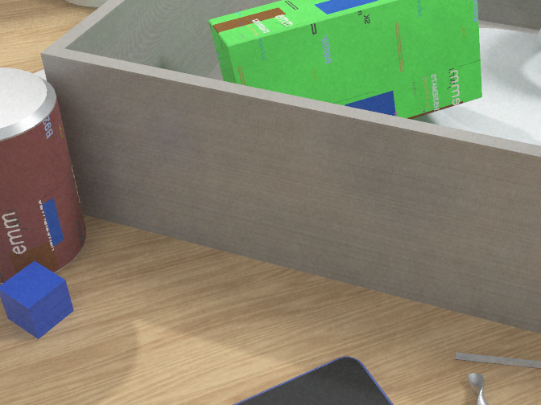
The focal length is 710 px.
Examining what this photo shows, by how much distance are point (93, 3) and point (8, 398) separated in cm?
45.3

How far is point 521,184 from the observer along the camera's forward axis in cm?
34.8

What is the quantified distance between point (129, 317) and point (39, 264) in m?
0.059

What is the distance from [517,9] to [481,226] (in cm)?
39.4

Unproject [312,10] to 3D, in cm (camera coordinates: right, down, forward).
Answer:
(2.8, -13.0, 47.8)

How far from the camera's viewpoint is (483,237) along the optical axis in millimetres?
377

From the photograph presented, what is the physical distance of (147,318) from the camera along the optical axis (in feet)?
1.362

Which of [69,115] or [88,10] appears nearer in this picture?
[69,115]

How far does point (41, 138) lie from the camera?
38.5 centimetres

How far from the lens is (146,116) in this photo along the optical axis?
0.409 m

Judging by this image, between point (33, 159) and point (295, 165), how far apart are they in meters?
0.140

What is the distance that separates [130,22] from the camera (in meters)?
0.474

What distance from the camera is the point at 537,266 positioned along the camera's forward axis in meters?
0.376

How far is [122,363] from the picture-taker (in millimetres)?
391

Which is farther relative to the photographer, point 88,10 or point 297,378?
point 88,10

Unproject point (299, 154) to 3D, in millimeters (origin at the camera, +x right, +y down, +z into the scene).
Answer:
(16, -26, 387)

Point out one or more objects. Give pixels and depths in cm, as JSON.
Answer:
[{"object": "box", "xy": [357, 52], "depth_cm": 47.3}, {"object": "can", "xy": [8, 173], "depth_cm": 38.1}, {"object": "block", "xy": [35, 299], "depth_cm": 39.2}]
